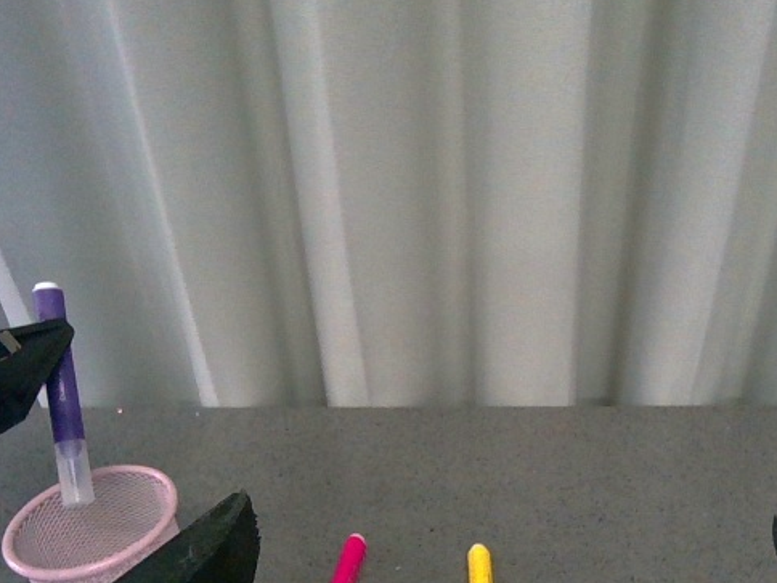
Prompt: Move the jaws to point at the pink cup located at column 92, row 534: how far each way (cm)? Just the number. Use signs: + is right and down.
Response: [-22.5, 20.2]

